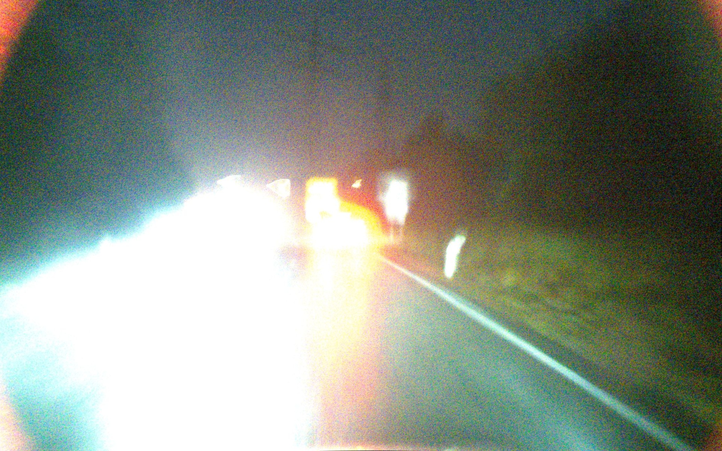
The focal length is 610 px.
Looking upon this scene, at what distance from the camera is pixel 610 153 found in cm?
1860

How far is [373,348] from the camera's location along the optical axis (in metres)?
7.24

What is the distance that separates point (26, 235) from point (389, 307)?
15340 millimetres

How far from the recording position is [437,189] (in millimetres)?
35913

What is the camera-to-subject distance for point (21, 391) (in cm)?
548

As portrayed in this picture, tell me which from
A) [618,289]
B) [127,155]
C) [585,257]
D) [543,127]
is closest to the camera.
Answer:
[618,289]

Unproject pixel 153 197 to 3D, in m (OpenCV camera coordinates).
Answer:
(-13.07, -1.40, 37.17)

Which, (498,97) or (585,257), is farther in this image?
(498,97)

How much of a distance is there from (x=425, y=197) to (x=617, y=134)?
1899 cm

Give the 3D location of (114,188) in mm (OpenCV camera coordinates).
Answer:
(-12446, -1542, 29893)

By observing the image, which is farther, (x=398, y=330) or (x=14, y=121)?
(x=14, y=121)

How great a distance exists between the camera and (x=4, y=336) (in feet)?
26.4

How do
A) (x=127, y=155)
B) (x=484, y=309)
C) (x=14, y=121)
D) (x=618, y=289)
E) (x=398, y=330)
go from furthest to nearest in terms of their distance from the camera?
(x=127, y=155) → (x=14, y=121) → (x=618, y=289) → (x=484, y=309) → (x=398, y=330)

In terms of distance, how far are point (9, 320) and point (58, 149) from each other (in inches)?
743

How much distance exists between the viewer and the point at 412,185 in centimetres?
3605

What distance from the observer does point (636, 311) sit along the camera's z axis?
1148cm

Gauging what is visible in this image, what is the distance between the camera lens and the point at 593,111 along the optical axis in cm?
1811

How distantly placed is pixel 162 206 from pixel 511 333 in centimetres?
3285

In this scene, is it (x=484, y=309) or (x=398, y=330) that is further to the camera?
(x=484, y=309)

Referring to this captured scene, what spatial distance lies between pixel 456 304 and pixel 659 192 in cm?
785

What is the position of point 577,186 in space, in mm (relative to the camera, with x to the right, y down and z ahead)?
(6668, -1073, 19235)

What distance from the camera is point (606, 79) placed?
17440 mm

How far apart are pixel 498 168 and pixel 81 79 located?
19709 millimetres
